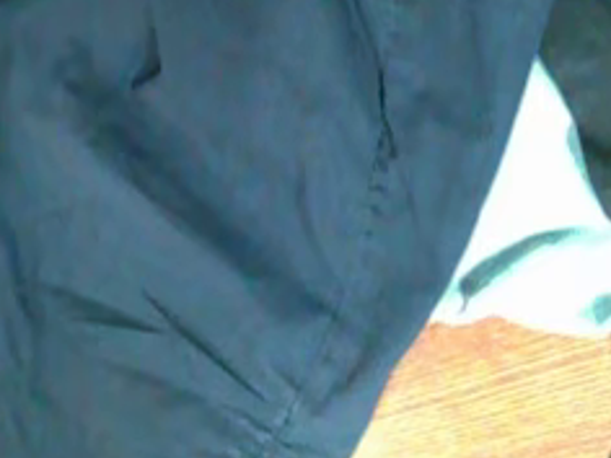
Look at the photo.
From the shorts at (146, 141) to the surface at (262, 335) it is 3.5 in.
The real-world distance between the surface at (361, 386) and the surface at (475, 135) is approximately 4.4 in.
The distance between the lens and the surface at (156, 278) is 13.7 in.
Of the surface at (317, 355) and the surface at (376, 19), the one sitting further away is the surface at (317, 355).
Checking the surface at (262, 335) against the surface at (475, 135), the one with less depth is the surface at (475, 135).
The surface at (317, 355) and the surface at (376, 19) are 5.3 in apart.
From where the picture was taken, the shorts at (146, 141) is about 12.7 in away.
